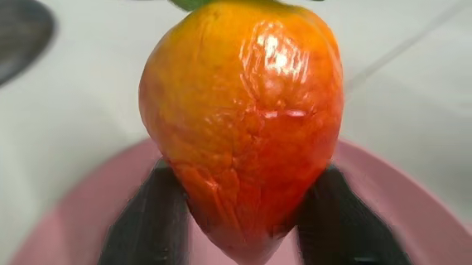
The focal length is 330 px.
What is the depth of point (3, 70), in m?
0.26
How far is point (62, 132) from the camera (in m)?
0.22
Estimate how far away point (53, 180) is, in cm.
19.5
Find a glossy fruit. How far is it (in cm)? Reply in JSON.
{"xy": [241, 91], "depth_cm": 6.4}
